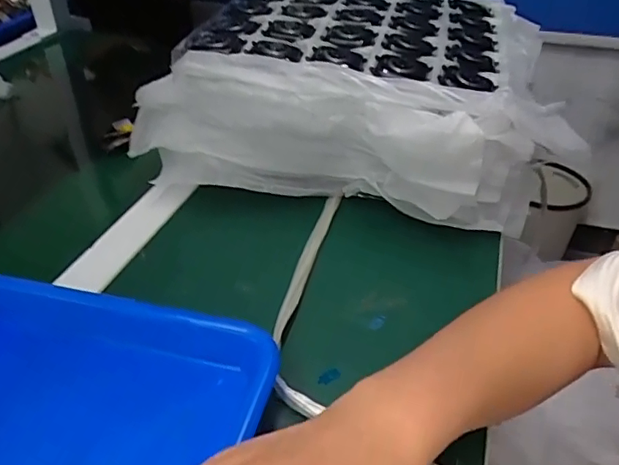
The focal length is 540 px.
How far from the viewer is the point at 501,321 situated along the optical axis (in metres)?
0.333

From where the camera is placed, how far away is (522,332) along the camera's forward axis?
32.8cm

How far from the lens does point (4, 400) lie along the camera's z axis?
0.332 meters

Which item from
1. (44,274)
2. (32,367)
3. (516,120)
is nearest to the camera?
(32,367)

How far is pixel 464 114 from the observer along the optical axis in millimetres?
397

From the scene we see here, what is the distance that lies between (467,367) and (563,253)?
1119 mm

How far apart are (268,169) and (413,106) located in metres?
0.143

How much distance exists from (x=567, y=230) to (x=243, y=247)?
39.73 inches

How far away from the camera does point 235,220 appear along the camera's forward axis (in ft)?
1.632

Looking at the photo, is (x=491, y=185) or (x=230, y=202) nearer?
(x=491, y=185)

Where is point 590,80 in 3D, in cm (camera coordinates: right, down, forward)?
(52.1, -28.1, 98.6)

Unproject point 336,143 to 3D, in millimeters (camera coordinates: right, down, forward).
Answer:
(23, -76, 455)

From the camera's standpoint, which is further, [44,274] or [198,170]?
[44,274]

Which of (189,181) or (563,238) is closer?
(189,181)

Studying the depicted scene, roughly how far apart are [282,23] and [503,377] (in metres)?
0.362

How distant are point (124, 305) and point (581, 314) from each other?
28.7 cm

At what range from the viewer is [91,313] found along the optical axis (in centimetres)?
35.9

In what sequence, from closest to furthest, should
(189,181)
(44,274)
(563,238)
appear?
(189,181), (563,238), (44,274)

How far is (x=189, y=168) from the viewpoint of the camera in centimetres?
48.7

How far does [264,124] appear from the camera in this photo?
0.452 metres

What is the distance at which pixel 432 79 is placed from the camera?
42.5 cm

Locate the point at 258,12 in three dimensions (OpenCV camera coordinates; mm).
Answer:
(-49, -214, 520)

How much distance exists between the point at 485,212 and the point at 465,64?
0.126 m
